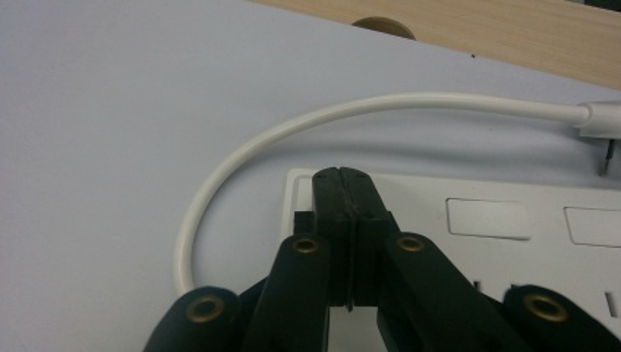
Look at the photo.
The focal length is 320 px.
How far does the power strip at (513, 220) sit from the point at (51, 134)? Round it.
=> My estimate is 22cm.
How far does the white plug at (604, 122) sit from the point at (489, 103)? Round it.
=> My estimate is 5cm.
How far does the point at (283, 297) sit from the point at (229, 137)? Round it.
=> My estimate is 12cm.
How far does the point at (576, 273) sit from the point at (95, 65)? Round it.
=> My estimate is 25cm.
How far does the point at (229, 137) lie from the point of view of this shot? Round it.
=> Maybe 16cm.
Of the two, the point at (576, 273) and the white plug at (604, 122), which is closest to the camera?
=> Pretty sure it's the point at (576, 273).
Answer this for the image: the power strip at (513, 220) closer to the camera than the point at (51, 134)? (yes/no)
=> yes
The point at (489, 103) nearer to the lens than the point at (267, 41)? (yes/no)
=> yes
